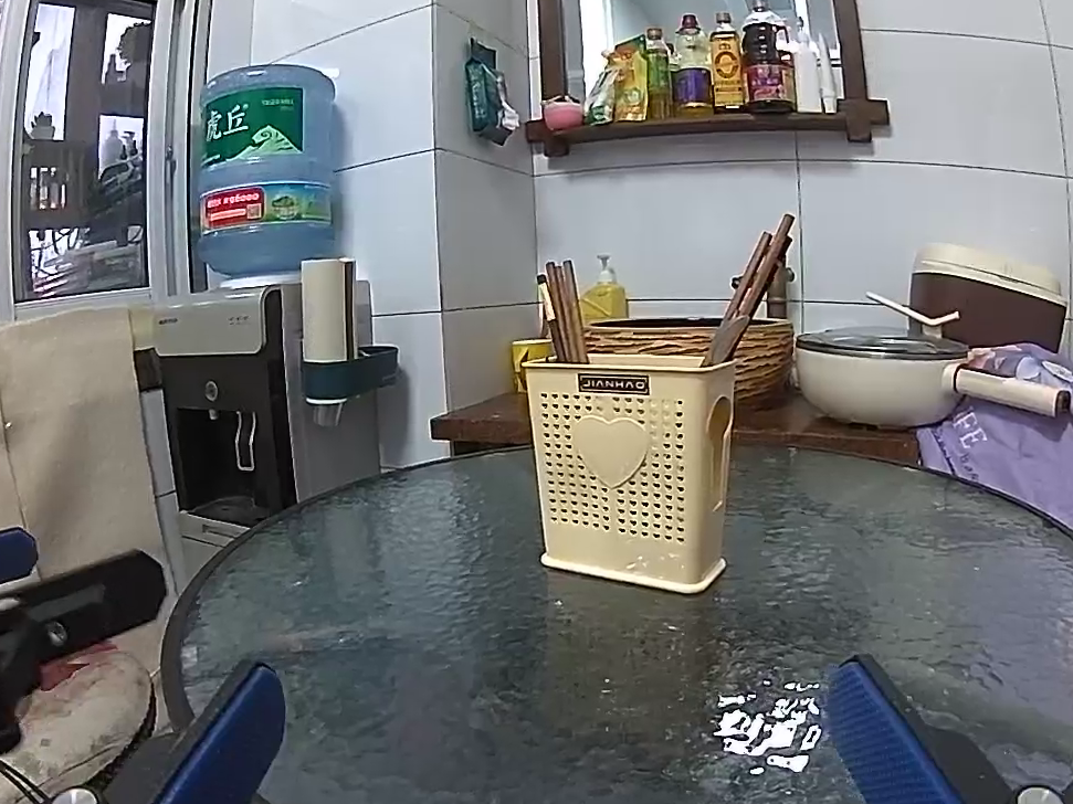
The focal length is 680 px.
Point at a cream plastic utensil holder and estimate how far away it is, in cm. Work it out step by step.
Position in the image: (630, 432)
Edges: (619, 580), (631, 356)
Size in pixels = √((631 − 619)² + (580 − 356)²) = 224 px
Physical size ≈ 16.1 cm
Distance from the camera = focal length × physical size / size in pixels = 680 × 16.1 / 224 = 48.9 cm
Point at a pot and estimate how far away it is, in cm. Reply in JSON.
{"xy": [863, 377], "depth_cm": 88.7}
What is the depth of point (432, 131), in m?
1.105
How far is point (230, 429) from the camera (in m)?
1.114
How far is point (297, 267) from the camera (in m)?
1.130
